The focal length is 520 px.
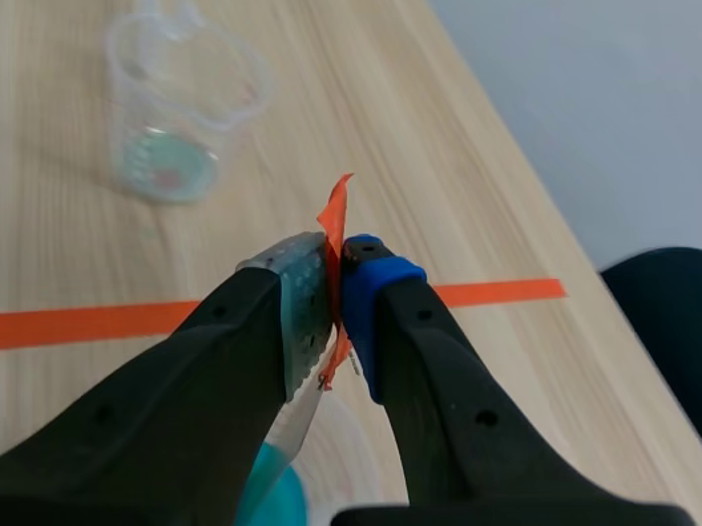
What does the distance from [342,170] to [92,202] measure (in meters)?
0.19

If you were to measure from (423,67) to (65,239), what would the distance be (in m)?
0.44

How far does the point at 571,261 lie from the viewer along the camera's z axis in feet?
1.60

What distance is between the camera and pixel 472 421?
0.07m

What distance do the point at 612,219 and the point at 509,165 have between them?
1.969 feet

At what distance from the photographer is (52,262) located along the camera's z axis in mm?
284

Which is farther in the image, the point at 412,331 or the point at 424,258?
the point at 424,258

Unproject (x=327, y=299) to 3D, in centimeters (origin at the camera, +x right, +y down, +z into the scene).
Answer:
(-0.5, 0.9, 12.8)

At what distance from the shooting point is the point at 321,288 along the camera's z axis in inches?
4.87

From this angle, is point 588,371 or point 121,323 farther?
point 588,371

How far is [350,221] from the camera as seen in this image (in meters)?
0.40

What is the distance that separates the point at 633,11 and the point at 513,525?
92.8cm

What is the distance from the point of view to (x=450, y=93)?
1.917ft

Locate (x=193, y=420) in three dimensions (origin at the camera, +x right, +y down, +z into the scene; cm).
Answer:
(-2.2, 2.2, 7.5)

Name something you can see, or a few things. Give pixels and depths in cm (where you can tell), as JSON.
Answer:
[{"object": "empty clear beaker", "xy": [180, 104]}, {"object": "orange tag", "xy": [331, 238], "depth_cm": 12.8}]

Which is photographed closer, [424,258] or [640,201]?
[424,258]

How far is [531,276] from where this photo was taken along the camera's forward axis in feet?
1.47

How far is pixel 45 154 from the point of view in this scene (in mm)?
322
